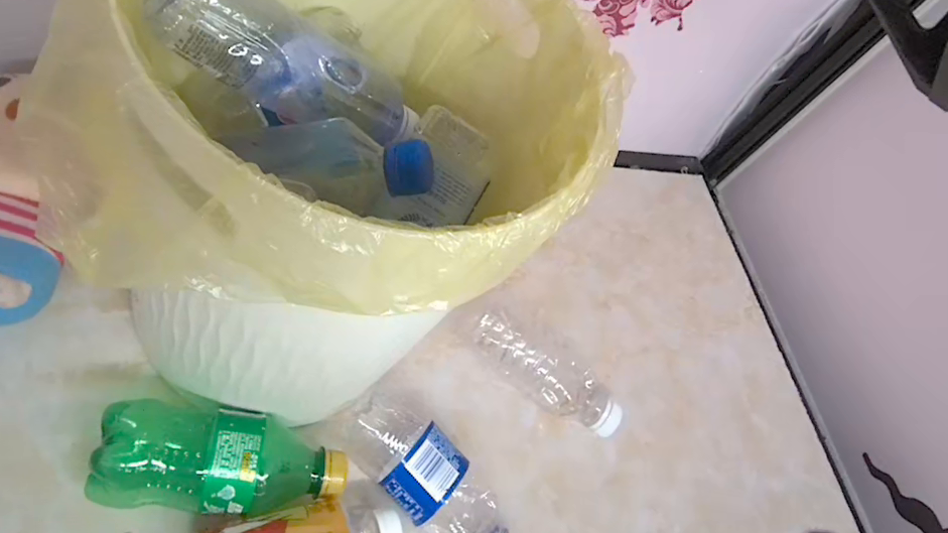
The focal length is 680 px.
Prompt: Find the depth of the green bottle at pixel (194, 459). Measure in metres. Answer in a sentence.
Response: The camera is separated from the green bottle at pixel (194, 459) by 0.425 m.

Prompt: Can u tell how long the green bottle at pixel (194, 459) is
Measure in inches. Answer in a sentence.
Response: The longest side of the green bottle at pixel (194, 459) is approximately 6.2 in.

